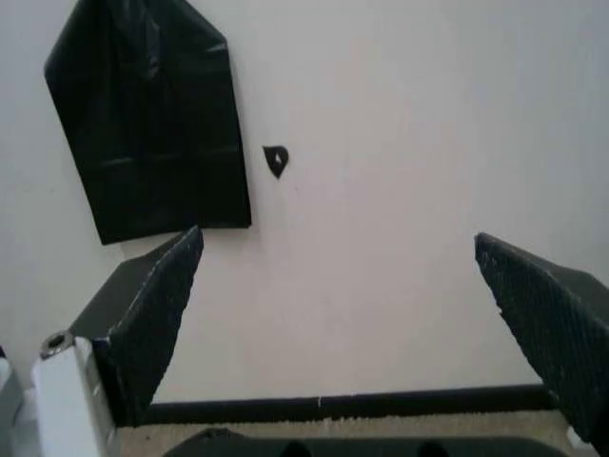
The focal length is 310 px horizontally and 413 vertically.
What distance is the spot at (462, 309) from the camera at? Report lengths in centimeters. Close to 64.2 cm.
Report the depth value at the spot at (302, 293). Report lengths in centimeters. Close to 65.7 cm.
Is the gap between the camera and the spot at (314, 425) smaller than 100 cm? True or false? true
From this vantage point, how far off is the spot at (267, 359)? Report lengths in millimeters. The spot at (267, 359) sits about 719 mm away.
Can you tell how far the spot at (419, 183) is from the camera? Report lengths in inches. Maybe 22.4 in.
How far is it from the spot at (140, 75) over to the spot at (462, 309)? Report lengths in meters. They're about 0.696 m apart.
